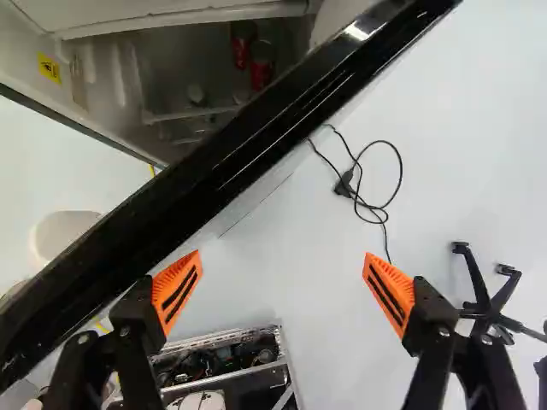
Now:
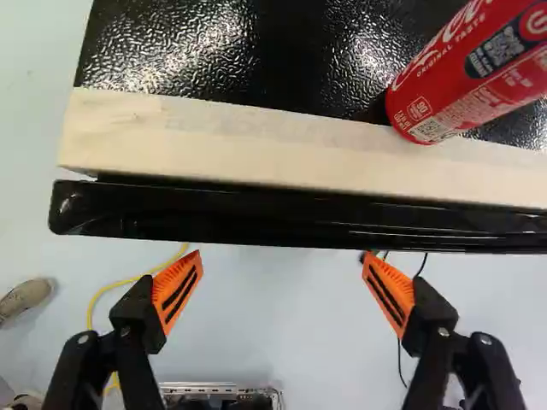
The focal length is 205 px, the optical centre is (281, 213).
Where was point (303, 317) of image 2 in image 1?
[290, 257]
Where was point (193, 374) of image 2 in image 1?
[198, 331]
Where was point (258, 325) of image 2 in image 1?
[248, 274]
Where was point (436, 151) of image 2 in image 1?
out of view
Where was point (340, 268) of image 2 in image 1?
[316, 203]
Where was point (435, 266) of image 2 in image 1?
[413, 180]
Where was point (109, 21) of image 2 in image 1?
out of view
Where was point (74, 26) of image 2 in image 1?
out of view
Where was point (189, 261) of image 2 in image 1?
on the gripper
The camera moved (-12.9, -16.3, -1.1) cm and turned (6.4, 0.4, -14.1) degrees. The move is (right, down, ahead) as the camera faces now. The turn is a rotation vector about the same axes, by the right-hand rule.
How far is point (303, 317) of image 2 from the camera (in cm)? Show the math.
Match in image 1: (290, 257)
Lens distortion: small
With the camera's turn undone = (290, 257) rotated by (-6.4, -0.4, 14.1) degrees = (275, 282)
Disparity in y = 282 - 317 = -35 px
Pixels from centre = 282 - 213 = 69 px
Depth = (focal length * move down - pixels from centre * move ahead) / disparity = (205 * (-16.3) - 69 * (-1.1)) / (-35) = (-3341.5 - (-75.9)) / (-35) = -3265.6 / (-35) = 93.3 cm
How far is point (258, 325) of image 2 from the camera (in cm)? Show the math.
Match in image 1: (248, 274)
Lens distortion: small
With the camera's turn undone = (248, 274) rotated by (-6.4, -0.4, 14.1) degrees = (228, 289)
Disparity in y = 289 - 325 = -36 px
Pixels from centre = 289 - 213 = 76 px
Depth = (focal length * move down - pixels from centre * move ahead) / disparity = (205 * (-16.3) - 76 * (-1.1)) / (-36) = (-3341.5 - (-83.6)) / (-36) = -3257.9 / (-36) = 90.5 cm
